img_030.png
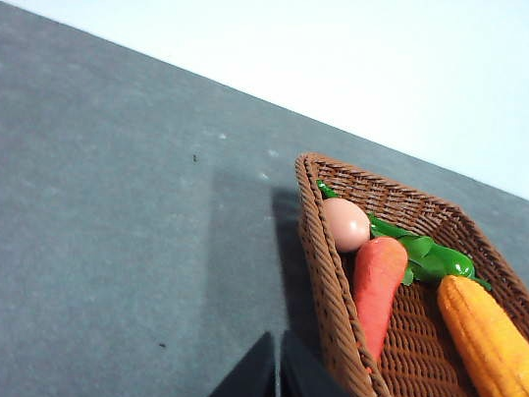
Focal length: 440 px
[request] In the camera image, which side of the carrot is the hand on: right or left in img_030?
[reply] Left.
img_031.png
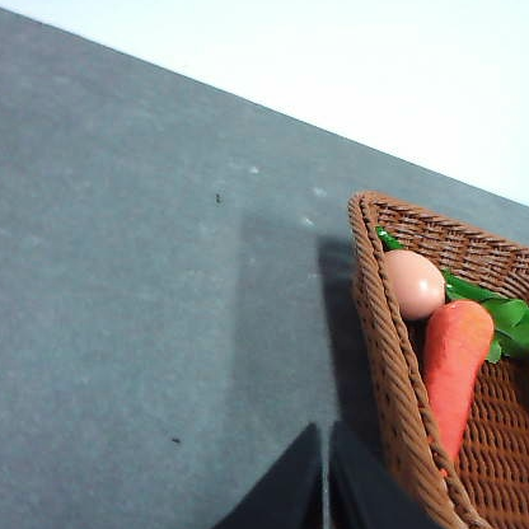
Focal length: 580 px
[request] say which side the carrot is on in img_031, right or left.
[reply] Right.
